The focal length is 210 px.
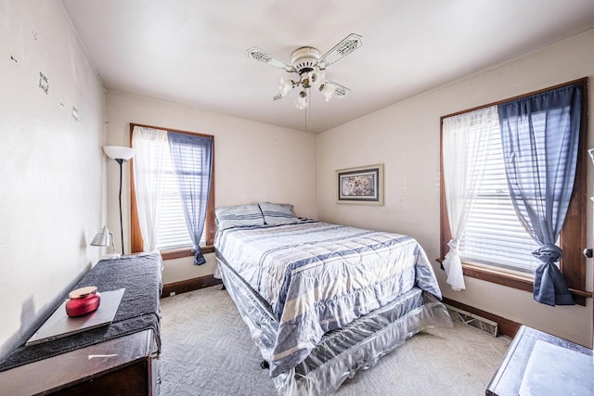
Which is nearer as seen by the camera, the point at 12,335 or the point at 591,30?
the point at 12,335

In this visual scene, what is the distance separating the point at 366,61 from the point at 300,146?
89.3 inches

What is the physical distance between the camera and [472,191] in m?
2.24

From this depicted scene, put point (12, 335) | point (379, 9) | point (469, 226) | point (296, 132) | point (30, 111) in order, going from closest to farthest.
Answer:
point (12, 335) → point (30, 111) → point (379, 9) → point (469, 226) → point (296, 132)

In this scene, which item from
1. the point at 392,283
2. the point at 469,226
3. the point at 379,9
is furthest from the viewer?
the point at 469,226

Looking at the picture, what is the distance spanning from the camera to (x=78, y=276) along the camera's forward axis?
1572 mm

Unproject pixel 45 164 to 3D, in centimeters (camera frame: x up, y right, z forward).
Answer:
(18, -133, 113)

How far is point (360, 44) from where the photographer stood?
171cm

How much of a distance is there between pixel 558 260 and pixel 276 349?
2361 mm

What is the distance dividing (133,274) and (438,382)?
235cm

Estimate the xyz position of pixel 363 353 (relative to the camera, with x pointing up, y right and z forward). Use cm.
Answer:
(-120, 51, 165)

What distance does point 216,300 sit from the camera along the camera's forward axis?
2766 millimetres

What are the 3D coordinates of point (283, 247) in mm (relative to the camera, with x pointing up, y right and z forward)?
(-455, -124, 1986)

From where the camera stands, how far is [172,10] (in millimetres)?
1458

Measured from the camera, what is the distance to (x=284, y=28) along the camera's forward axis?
1612 millimetres

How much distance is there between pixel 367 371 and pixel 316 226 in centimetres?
176

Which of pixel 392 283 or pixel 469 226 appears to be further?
pixel 469 226

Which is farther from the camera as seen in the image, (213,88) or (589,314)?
(213,88)

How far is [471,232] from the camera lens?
229 centimetres

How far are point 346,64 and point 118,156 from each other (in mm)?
2534

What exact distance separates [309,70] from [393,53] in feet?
2.51

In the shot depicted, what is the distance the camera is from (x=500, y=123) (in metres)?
2.05

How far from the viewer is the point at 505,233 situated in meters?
2.09
